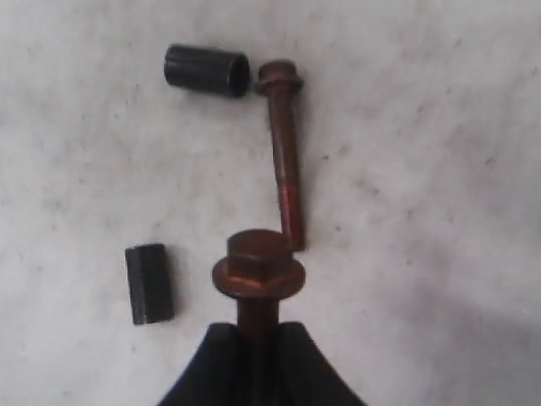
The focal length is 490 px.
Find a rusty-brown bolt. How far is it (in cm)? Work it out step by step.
Pixel: (278, 83)
Endpoints: (278, 60), (280, 216)
Apparent size = √((280 - 278)² + (216 - 60)²) = 156 px
True size ≈ 6.2 cm
Depth = focal length × true size / apparent size = 490 × 6.2 / 156 = 19.5 cm
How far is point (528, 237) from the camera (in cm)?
17.5
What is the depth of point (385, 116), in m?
0.20
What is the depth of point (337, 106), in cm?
20.2
